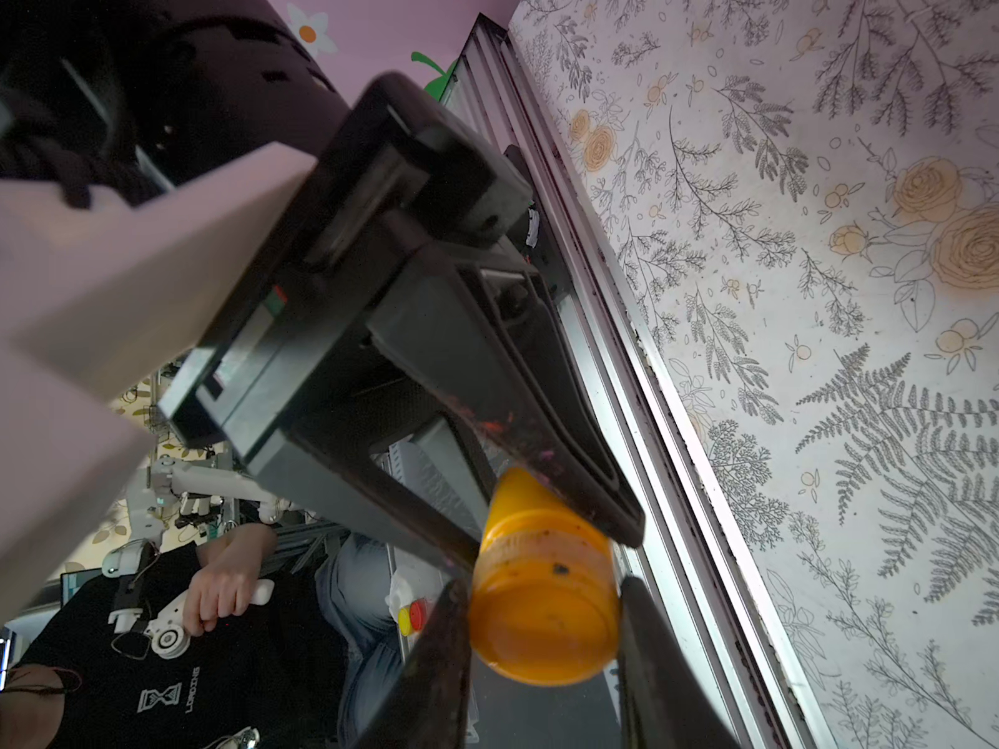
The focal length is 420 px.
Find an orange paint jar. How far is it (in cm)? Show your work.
Pixel: (546, 597)
Opposite edges: (474, 570), (615, 586)
Span in pixels = sqrt((615 - 474)^2 + (586 - 570)^2) = 142 px
Real span ≈ 2.9 cm
Distance = focal length * real span / span in pixels = 420 * 2.9 / 142 = 8.6 cm
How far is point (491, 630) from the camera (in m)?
0.083
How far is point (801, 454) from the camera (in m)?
0.264
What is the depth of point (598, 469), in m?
0.098
